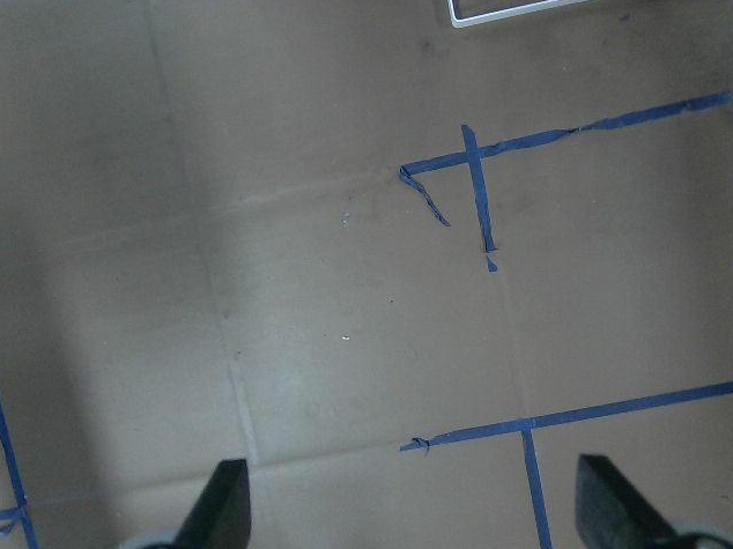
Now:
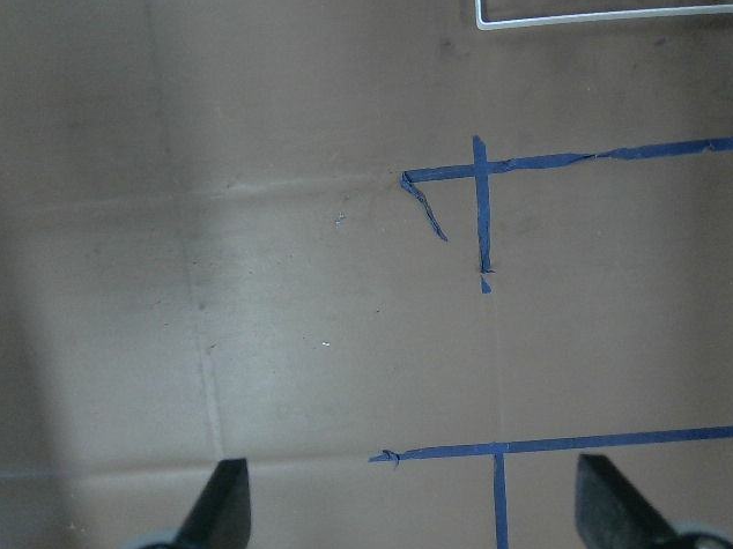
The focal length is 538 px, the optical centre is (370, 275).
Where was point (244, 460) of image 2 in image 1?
[279, 462]
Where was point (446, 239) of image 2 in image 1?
[449, 225]
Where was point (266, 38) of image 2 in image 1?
[262, 61]
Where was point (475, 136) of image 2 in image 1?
[464, 125]
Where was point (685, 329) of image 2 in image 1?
[692, 285]
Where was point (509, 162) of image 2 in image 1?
[498, 145]
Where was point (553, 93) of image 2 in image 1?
[531, 76]
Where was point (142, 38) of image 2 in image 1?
[151, 75]
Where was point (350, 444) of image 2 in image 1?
[380, 435]
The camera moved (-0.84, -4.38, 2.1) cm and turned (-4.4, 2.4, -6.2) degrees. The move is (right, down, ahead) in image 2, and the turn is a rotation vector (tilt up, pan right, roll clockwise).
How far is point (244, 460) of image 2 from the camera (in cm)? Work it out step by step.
Same point in image 1: (279, 462)
Lens distortion: small
Corrected for the turn = (279, 462) rotated by (4.4, -2.4, 6.2) degrees = (241, 406)
Disparity in y = 406 - 460 = -54 px
Pixels from centre = 406 - 275 = 131 px
Depth = (focal length · move down - pixels from centre · move ahead) / disparity = (538 · (-4.38) - 131 · 2.1) / (-54) = (-2356.44 - 275.1) / (-54) = -2631.54 / (-54) = 48.7 cm
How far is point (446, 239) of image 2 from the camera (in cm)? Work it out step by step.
Same point in image 1: (449, 225)
Lens distortion: small
Corrected for the turn = (449, 225) rotated by (4.4, -2.4, 6.2) degrees = (434, 191)
Disparity in y = 191 - 239 = -48 px
Pixels from centre = 191 - 275 = -84 px
Depth = (focal length · move down - pixels from centre · move ahead) / disparity = (538 · (-4.38) - (-84) · 2.1) / (-48) = (-2356.44 - (-176.4)) / (-48) = -2180.04 / (-48) = 45.4 cm
